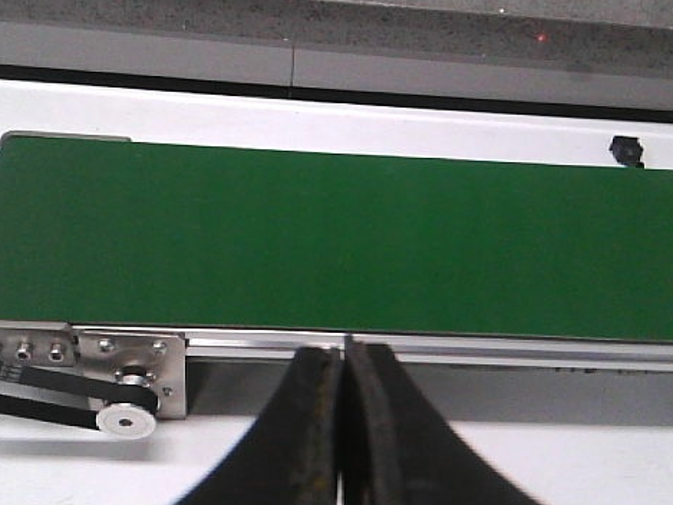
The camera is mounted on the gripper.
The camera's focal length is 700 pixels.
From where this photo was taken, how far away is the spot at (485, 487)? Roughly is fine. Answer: 8 centimeters
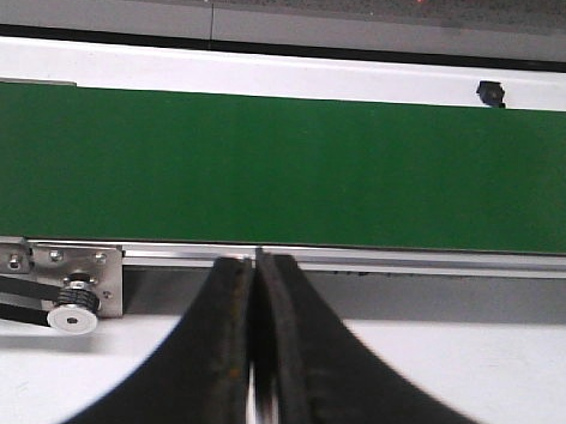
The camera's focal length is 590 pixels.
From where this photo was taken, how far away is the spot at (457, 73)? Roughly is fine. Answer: 65 centimeters
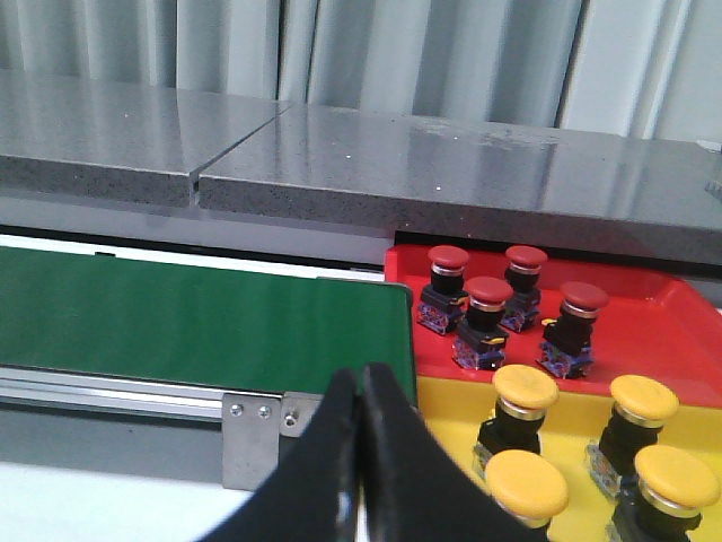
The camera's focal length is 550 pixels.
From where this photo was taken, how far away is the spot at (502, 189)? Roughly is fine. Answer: 66 centimeters
